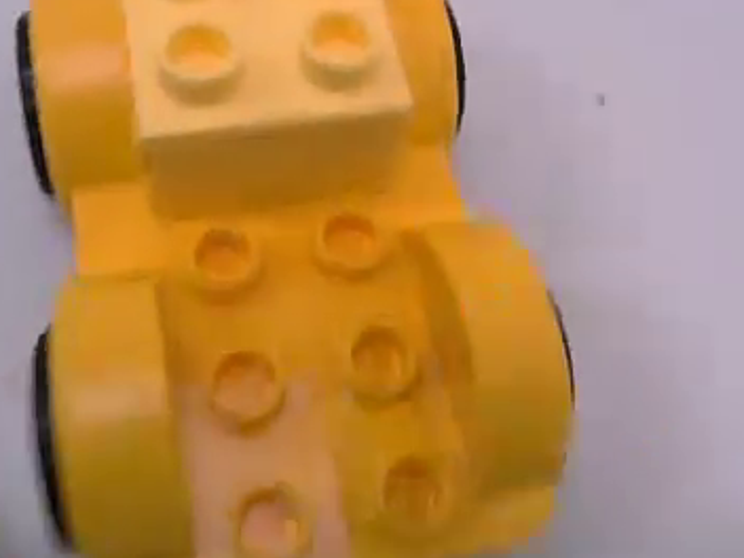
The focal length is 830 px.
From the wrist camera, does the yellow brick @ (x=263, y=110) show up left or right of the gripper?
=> left
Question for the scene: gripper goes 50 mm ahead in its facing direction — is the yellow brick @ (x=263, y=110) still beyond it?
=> No
